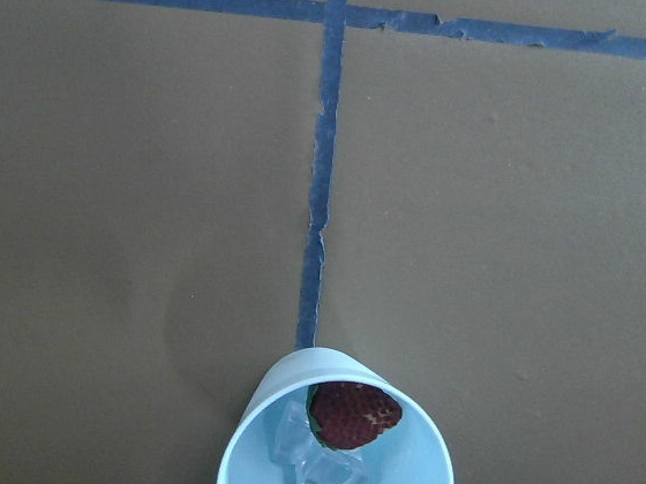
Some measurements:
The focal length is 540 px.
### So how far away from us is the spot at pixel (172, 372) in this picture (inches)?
9.8 inches, roughly.

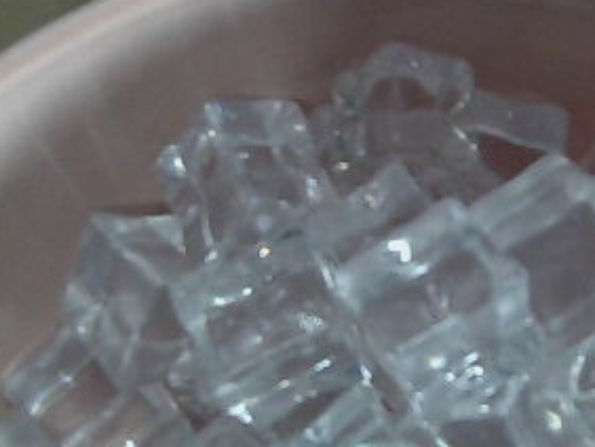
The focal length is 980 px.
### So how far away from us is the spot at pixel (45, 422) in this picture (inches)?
7.0 inches, roughly.

